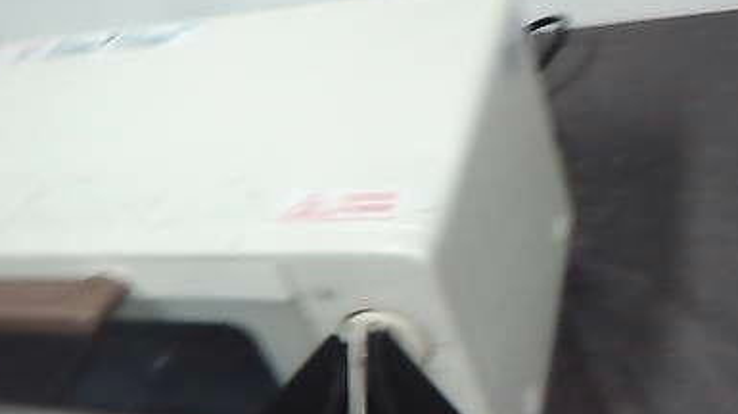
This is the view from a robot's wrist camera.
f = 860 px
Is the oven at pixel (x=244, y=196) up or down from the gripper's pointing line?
down

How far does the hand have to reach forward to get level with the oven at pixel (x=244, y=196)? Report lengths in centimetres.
23.1

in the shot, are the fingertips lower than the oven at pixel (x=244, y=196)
yes

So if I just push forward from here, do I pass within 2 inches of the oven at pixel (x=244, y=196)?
no

